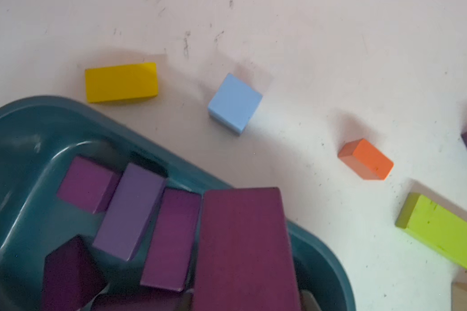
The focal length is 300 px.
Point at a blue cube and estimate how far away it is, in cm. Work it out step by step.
Position in the image: (236, 100)
Endpoints: (221, 123), (247, 84)
Apparent size = √((247 - 221)² + (123 - 84)²) = 47 px
Physical size ≈ 3.2 cm
Depth = focal length × physical size / apparent size = 300 × 3.2 / 47 = 20.4 cm
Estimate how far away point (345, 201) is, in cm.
24.4
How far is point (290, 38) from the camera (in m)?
0.256
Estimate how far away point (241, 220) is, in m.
0.103
